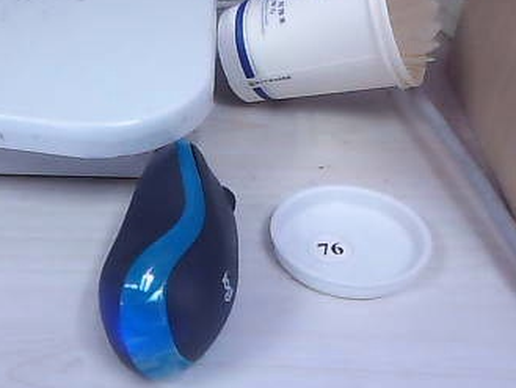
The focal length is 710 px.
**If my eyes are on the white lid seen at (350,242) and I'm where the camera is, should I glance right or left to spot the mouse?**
Left.

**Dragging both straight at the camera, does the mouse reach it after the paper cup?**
No.

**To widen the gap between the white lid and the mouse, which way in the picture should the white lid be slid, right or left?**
Right.

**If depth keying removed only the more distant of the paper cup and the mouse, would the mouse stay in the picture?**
Yes.

